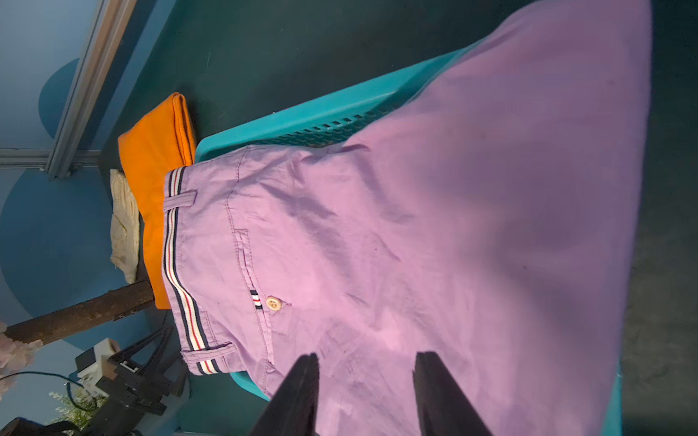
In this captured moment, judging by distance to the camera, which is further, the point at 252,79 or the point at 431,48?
the point at 252,79

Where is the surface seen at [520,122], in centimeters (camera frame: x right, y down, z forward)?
(7.4, -3.8, 11.7)

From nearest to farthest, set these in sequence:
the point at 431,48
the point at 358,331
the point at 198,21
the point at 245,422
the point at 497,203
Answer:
the point at 497,203 → the point at 358,331 → the point at 431,48 → the point at 198,21 → the point at 245,422

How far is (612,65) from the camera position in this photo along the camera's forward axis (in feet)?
0.31

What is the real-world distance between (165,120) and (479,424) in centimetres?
57.9

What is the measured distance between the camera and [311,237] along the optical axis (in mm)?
193

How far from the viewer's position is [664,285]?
18.8 centimetres

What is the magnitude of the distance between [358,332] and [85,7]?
0.64m

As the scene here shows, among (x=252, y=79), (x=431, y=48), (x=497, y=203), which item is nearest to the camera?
(x=497, y=203)

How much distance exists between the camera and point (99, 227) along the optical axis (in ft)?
2.58

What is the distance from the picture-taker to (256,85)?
1.292 ft

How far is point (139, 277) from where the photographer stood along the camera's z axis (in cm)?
70.6

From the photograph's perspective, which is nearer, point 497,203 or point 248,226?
point 497,203

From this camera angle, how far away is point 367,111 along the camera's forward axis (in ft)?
0.64

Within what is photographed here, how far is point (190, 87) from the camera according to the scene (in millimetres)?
488

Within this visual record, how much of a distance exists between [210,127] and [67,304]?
0.62 m

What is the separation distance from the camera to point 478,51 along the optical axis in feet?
0.41

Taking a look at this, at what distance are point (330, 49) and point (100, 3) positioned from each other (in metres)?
0.41

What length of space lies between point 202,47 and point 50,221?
2.064 ft

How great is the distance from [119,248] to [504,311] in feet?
2.99

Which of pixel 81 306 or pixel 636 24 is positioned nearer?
pixel 636 24

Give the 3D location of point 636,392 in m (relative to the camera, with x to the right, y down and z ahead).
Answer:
(0.220, 0.125, 0.203)

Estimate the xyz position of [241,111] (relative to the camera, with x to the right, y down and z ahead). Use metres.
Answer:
(-0.158, -0.146, 0.417)
